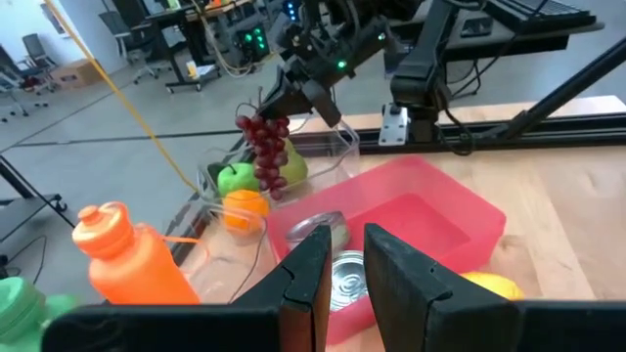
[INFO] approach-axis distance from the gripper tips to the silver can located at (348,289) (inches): 7.7
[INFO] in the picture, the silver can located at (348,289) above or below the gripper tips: below
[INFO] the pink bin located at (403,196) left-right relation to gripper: right
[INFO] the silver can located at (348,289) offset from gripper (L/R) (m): right 0.026
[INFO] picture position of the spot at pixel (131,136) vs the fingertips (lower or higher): higher
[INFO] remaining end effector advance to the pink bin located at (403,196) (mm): 376
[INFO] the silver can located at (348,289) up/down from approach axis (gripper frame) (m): down 0.183
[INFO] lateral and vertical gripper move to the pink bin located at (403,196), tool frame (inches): right 5.1, down 5.7
